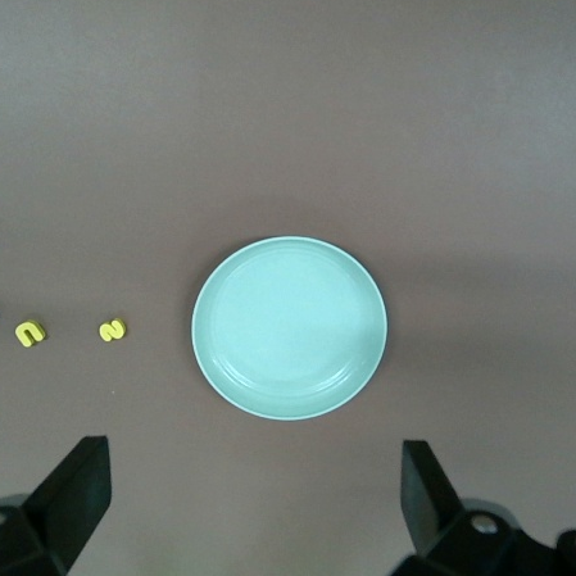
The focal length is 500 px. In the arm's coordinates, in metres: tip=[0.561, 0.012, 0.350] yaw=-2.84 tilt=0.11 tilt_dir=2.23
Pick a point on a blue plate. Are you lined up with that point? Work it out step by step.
Blue plate: at (288, 313)
Spot straight below the gripper: (265, 254)
Gap right in the picture ≈ 0.022 m
Gap up in the picture ≈ -0.064 m
Picture right, in the arm's axes = (cos(yaw), sin(yaw)) = (cos(-2.84), sin(-2.84)) = (-0.955, -0.297)
Picture up, in the arm's axes = (-sin(yaw), cos(yaw)) = (0.297, -0.955)
Move = gap right × picture right + gap up × picture up = 0.022 × (-0.955, -0.297) + (-0.064) × (0.297, -0.955) = (-0.040, 0.055) m
Goal = tip + move = (0.561, 0.012) + (-0.040, 0.055) = (0.521, 0.067) m
Length of the move = √((-0.040)² + 0.055²) = 0.068 m
Lined up (within 0.02 m)? 0.068 ≥ 0.02, so no
